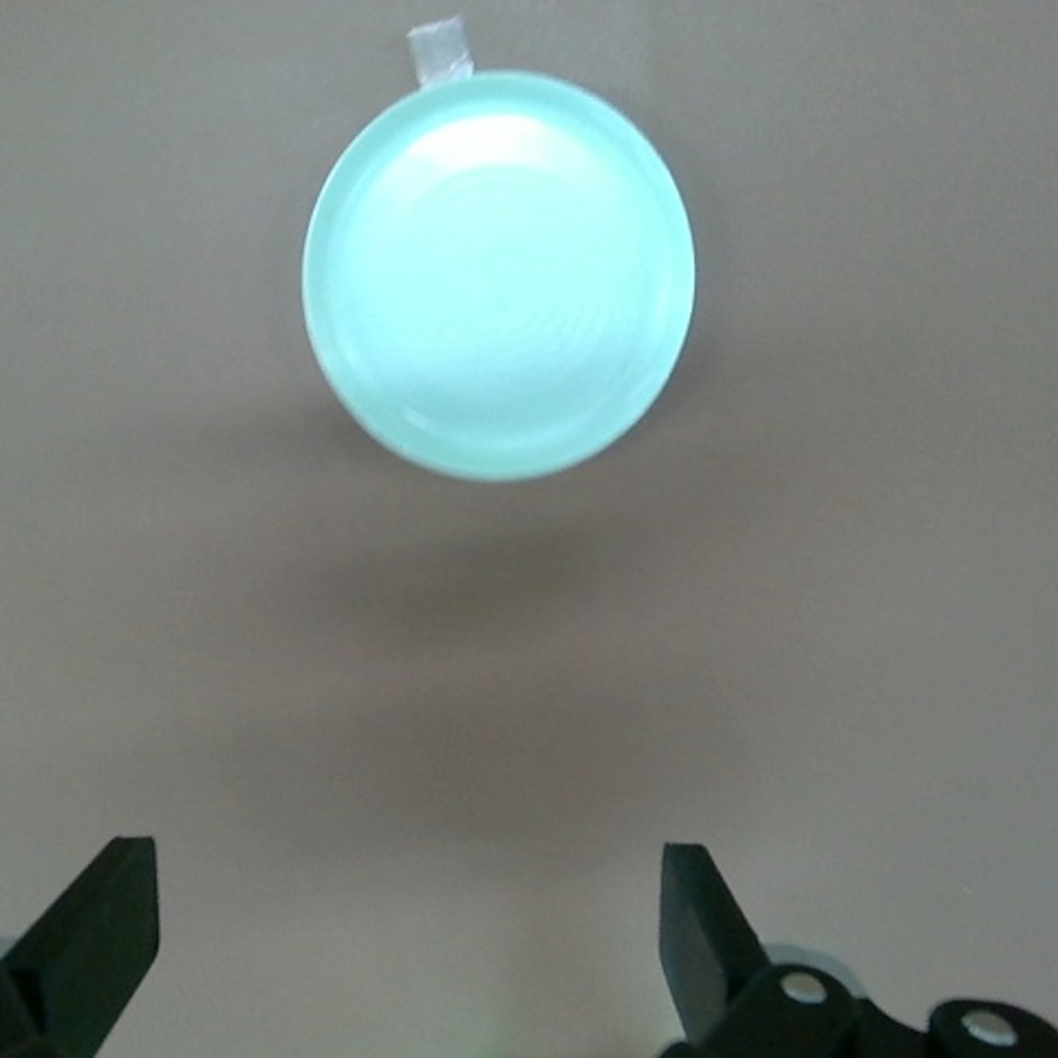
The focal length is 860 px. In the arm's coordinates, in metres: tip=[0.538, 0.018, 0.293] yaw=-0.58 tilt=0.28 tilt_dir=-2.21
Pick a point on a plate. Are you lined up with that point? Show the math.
Plate: pixel (499, 254)
Where the gripper would land: (451, 454)
Gap right in the picture ≈ 0.025 m
Gap up in the picture ≈ 0.095 m
Picture right, in the arm's axes = (cos(yaw), sin(yaw)) = (cos(-0.58), sin(-0.58)) = (0.836, -0.548)
Picture up, in the arm's axes = (-sin(yaw), cos(yaw)) = (0.548, 0.836)
Move = gap right * picture right + gap up * picture up = 0.025 * (0.836, -0.548) + 0.095 * (0.548, 0.836) = (0.073, 0.066) m
New position = tip + move = (0.538, 0.018) + (0.073, 0.066) = (0.611, 0.084) m
Distance to move = sqrt(0.073^2 + 0.066^2) = 0.098 m
Lined up (within 0.02 m)? 0.098 >= 0.02, so no
